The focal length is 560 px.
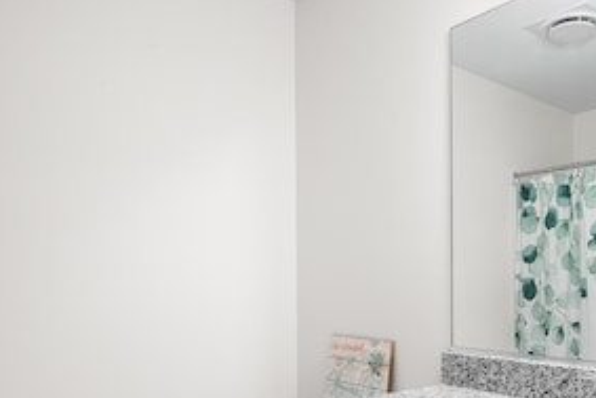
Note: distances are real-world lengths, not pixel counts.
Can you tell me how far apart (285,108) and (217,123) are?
0.31m

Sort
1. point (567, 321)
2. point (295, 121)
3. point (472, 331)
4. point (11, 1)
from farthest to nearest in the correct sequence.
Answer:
point (295, 121)
point (11, 1)
point (472, 331)
point (567, 321)

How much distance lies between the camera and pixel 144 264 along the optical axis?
2172 millimetres

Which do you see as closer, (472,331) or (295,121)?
(472,331)

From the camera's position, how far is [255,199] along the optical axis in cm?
241

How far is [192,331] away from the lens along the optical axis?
223cm

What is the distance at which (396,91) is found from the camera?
1.98 meters

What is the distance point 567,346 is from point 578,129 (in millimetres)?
569

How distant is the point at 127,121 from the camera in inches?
87.2

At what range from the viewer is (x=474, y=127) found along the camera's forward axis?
1679 mm

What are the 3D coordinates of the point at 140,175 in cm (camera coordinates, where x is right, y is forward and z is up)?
(-52, 221, 6)

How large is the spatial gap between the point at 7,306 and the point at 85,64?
82cm

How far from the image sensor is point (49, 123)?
2089mm

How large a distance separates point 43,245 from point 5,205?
152 millimetres

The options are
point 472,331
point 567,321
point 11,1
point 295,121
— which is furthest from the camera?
point 295,121

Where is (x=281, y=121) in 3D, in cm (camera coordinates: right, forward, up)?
(-4, 252, 31)

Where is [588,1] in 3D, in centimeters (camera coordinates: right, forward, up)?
(75, 139, 51)

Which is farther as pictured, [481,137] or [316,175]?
[316,175]

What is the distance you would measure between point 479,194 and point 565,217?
12.0 inches

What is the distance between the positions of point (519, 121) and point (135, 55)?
1384 millimetres

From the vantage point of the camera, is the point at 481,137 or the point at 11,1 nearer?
the point at 481,137

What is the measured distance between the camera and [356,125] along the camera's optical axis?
85.3 inches

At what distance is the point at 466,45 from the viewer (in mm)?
1728
